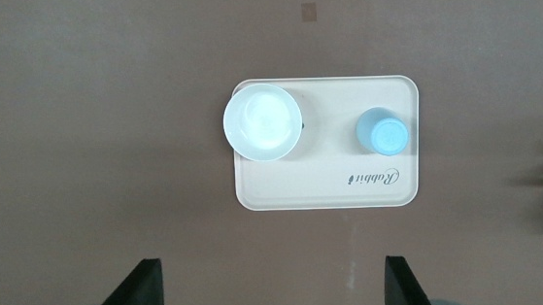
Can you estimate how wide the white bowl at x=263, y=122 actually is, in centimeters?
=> 11.9
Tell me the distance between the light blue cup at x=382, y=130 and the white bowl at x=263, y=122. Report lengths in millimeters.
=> 190
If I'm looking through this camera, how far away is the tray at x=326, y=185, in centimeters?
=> 63.8
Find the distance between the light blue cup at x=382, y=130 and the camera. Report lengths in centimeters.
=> 53.6
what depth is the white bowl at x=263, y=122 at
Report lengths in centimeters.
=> 60.8
